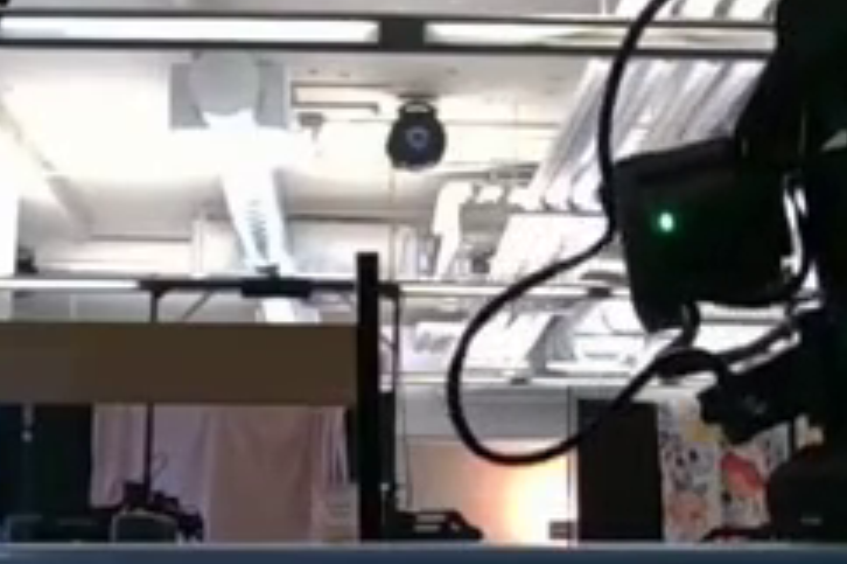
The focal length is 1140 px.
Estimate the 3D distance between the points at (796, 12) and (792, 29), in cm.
0.7
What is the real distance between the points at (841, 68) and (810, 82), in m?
0.012
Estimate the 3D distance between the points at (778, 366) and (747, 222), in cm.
7.2
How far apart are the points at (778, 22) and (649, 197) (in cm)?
8.6
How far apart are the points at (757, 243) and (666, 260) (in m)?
0.036
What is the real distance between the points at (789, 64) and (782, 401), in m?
0.142
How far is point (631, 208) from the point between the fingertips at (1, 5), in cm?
27.2
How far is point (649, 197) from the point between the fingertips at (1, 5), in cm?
27.8
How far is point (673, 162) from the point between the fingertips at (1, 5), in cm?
28.8
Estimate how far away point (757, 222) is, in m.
0.460
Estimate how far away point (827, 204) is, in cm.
45.8
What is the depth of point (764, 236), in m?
0.461
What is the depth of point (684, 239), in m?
0.469
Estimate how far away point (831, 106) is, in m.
0.478
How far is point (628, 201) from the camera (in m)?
0.483
